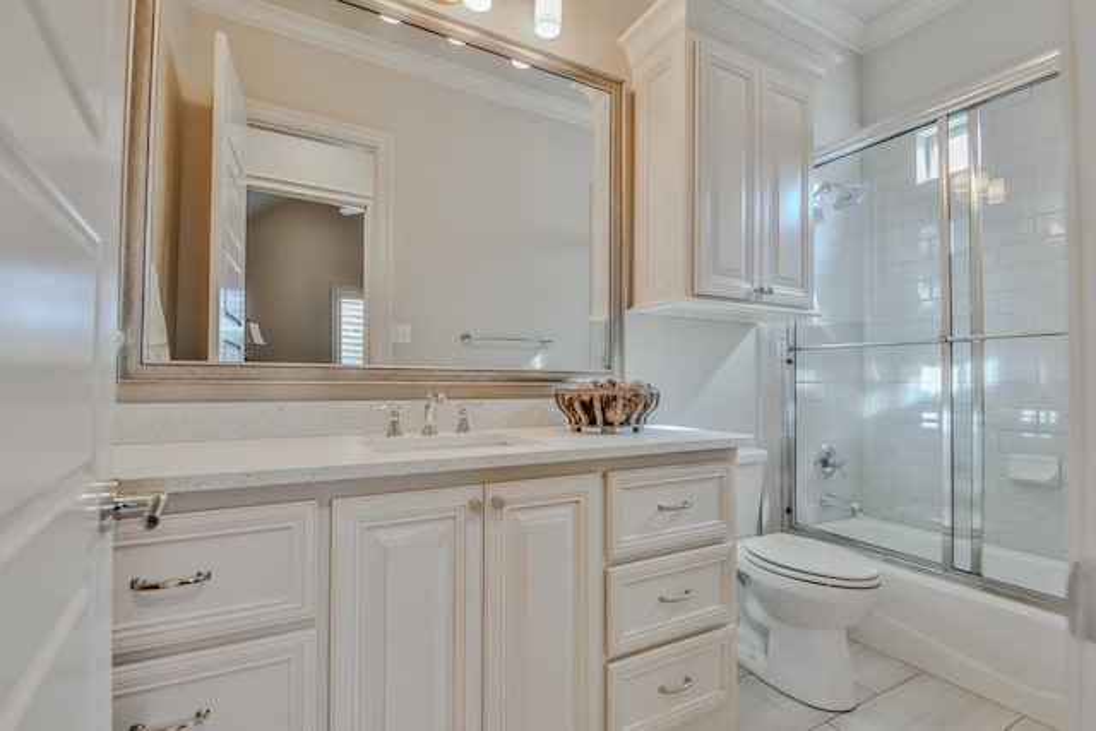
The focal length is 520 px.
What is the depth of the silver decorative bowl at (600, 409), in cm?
158.2
